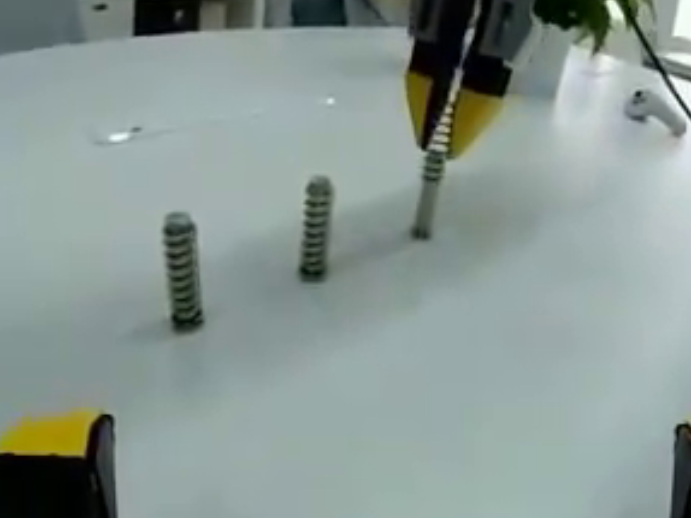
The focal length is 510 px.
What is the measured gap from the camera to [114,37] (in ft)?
8.066

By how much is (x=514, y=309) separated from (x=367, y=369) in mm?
99

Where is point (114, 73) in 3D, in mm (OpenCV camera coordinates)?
(-353, -263, 669)

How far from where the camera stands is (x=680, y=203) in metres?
0.438

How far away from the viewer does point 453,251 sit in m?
0.327

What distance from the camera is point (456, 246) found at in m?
0.334

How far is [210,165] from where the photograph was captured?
41.2 cm

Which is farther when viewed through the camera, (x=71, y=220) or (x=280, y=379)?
(x=71, y=220)

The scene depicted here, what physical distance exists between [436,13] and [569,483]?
261 millimetres

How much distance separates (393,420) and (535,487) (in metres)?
0.065

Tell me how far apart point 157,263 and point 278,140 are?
0.744ft

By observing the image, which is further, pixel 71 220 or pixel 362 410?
pixel 71 220

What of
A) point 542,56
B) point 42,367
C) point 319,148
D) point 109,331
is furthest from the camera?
point 542,56

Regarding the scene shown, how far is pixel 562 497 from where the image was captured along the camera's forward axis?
17.1cm

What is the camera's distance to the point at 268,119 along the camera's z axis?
0.534 m

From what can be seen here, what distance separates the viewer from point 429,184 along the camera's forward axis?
1.045ft

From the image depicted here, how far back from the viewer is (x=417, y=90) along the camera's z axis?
0.299m

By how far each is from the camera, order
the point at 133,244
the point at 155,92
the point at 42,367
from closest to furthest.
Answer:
the point at 42,367
the point at 133,244
the point at 155,92

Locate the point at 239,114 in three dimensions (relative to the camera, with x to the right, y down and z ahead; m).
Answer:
(-0.120, -0.157, 0.542)

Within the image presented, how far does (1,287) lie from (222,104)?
38.6 centimetres

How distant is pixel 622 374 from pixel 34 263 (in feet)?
1.098

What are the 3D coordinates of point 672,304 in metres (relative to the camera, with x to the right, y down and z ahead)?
(0.212, 0.036, 0.284)

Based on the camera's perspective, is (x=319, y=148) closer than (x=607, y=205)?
No
